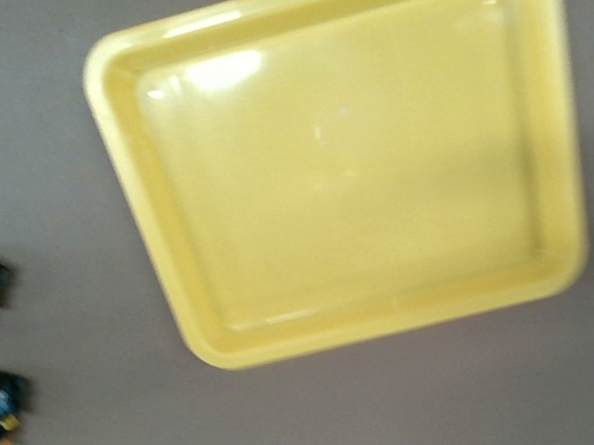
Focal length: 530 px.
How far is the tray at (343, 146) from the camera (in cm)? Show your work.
Real size ≈ 33.7 cm
Opposite edges: (132, 208), (570, 102)
Size in the image = √((570 − 132)² + (208 − 102)²) = 451 px
Distance from the camera = focal length × real size ÷ size in the image = 530 × 33.7 ÷ 451 = 39.6 cm
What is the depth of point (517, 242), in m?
0.447
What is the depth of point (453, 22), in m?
0.385
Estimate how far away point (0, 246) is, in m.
0.433
